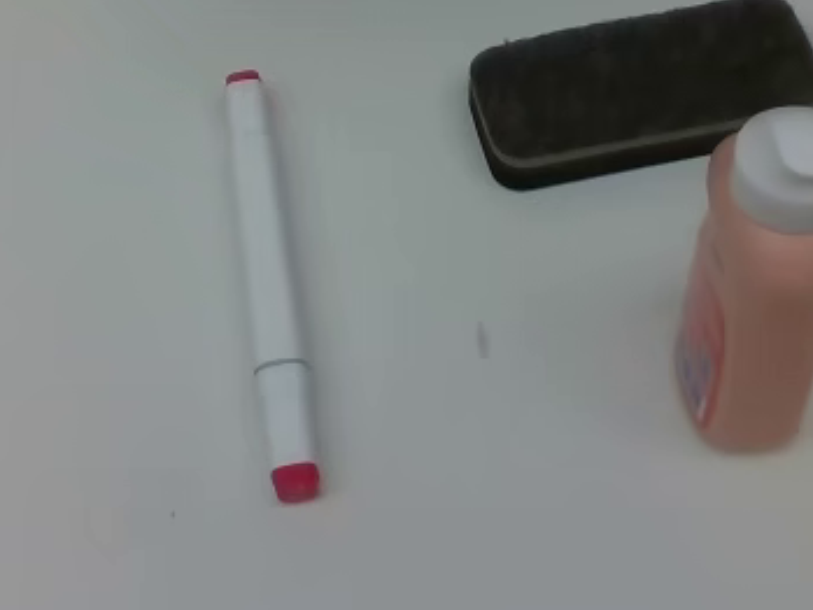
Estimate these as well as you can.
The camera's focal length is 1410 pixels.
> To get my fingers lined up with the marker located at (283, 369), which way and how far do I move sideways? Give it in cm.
About 2.5 cm left, I think.
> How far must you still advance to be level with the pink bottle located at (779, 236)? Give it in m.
0.191 m in the pointing direction.
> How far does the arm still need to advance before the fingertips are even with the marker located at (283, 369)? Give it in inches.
About 9.7 in.
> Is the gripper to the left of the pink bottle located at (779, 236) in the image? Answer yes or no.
yes
